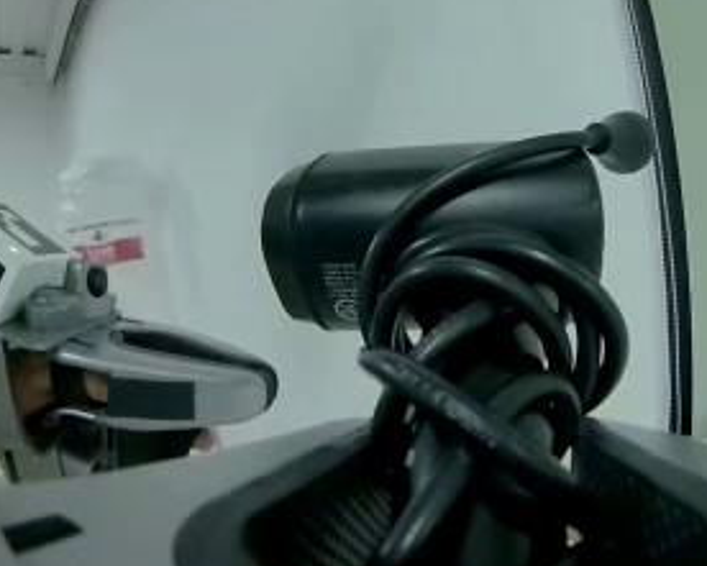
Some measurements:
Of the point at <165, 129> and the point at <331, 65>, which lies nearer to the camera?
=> the point at <331, 65>
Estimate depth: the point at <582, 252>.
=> 10.1cm
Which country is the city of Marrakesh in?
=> Morocco
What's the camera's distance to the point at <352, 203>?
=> 12.7cm
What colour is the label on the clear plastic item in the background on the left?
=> The label is mostly red, with some white.
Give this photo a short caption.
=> Hair dryer wrapped in its cord
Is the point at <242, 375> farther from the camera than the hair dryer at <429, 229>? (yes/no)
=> yes
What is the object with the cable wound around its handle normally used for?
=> It is normally used to blow warm air to dry hair.
